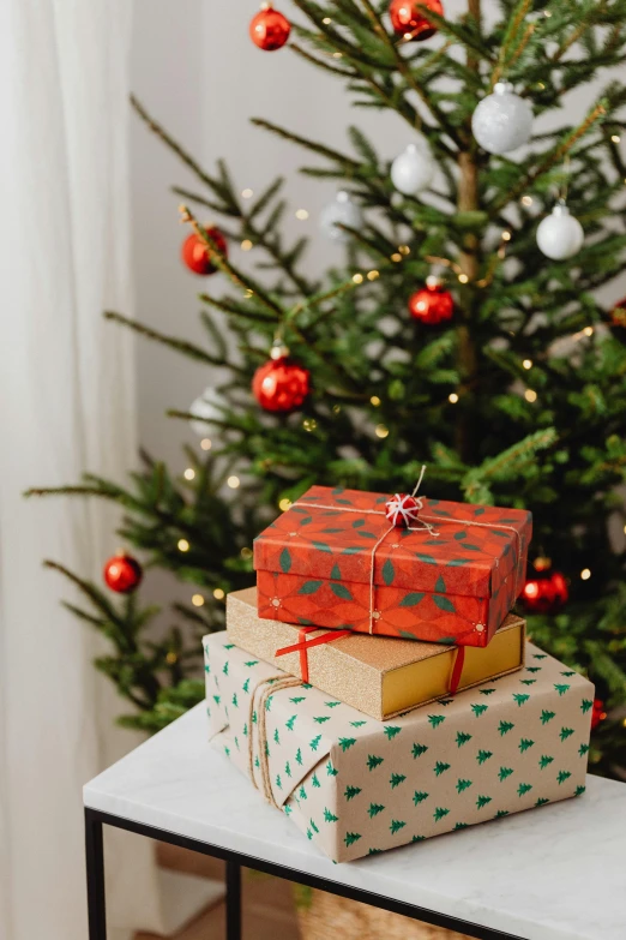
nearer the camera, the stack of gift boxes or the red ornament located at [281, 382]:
stack of gift boxes
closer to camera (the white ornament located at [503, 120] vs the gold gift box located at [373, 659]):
gold gift box
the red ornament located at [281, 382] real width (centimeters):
6.1
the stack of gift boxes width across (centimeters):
30.5
